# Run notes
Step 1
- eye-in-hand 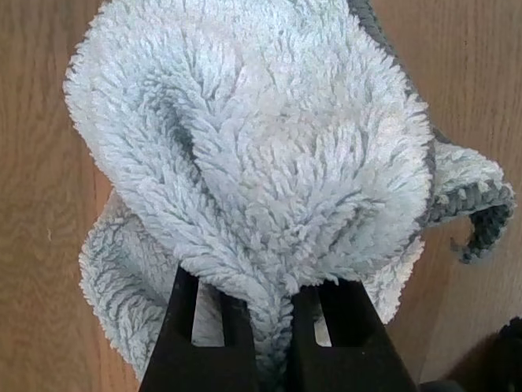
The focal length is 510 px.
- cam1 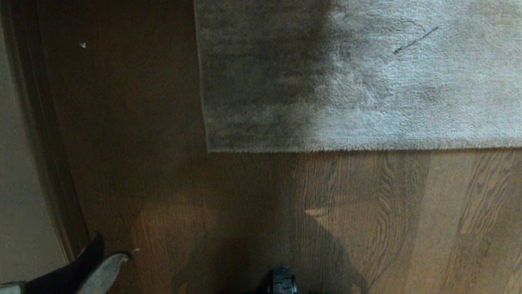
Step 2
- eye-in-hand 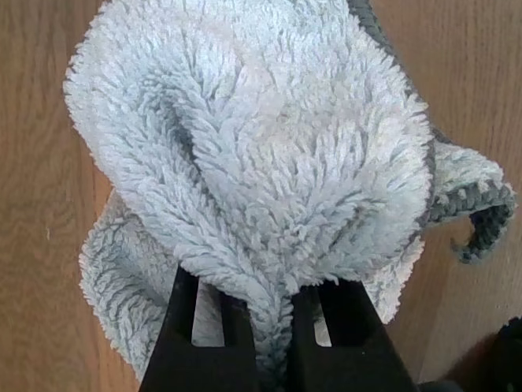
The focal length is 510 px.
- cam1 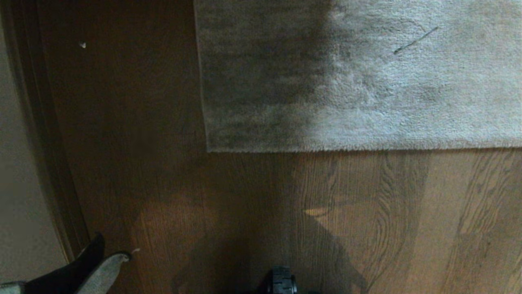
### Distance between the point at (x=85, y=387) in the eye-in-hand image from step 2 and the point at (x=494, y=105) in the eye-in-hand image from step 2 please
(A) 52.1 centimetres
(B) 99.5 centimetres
A

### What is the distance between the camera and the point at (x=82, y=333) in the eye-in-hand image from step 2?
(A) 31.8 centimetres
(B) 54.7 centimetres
B

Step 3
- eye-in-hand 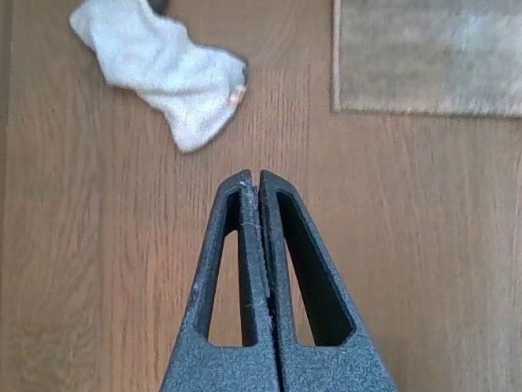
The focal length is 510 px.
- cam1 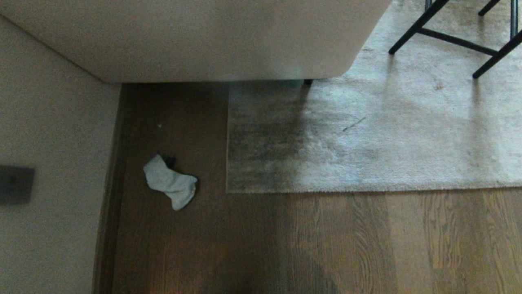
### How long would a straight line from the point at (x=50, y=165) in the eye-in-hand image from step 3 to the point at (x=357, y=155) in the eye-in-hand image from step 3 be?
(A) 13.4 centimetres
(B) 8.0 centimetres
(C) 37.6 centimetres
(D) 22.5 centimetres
C

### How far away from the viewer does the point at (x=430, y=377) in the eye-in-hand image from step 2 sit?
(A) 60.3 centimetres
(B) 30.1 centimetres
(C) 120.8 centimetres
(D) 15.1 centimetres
A

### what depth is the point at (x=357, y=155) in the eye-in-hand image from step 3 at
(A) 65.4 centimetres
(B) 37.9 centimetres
A

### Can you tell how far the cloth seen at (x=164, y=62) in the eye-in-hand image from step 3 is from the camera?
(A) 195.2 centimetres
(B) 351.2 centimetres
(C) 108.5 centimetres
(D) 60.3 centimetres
D

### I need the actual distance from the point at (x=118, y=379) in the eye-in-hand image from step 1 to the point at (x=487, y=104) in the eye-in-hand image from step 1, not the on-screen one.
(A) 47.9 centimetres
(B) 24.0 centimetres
A

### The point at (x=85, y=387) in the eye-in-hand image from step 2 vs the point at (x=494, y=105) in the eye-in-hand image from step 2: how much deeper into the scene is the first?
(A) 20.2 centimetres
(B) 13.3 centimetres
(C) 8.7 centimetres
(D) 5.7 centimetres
C

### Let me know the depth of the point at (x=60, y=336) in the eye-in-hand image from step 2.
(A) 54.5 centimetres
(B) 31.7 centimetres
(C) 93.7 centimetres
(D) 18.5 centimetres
A

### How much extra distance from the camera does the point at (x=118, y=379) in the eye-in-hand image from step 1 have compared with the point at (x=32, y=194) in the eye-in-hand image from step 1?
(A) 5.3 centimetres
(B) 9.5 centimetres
B

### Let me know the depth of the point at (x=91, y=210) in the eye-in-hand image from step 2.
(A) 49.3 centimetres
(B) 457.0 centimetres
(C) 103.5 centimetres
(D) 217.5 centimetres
A

